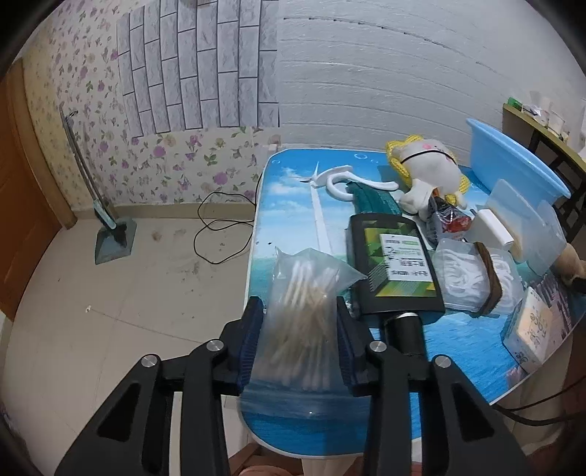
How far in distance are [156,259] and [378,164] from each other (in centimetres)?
97.6

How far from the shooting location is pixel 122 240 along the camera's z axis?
888 millimetres

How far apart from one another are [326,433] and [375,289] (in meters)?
0.089

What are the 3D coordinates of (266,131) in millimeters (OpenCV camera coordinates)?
(-102, -405, 726)

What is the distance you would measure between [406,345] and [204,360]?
99 millimetres

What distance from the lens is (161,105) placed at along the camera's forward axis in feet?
2.049

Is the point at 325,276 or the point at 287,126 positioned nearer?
the point at 325,276

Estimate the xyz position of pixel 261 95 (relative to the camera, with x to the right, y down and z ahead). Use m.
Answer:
(-0.110, -0.498, 0.623)

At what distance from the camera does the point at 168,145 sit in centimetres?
75.9

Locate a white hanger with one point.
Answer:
[339,177]

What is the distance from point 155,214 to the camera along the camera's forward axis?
1032 mm

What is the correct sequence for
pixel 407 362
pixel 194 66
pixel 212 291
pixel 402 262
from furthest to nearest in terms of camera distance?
pixel 212 291
pixel 194 66
pixel 402 262
pixel 407 362

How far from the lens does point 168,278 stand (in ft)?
2.705

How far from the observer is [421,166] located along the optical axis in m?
0.204

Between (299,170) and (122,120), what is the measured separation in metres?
0.950

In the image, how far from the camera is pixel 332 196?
0.757 ft

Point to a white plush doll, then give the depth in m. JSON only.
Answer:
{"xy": [436, 172], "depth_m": 0.197}

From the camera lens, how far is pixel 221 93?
0.614 m

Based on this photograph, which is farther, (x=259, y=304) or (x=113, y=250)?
(x=113, y=250)
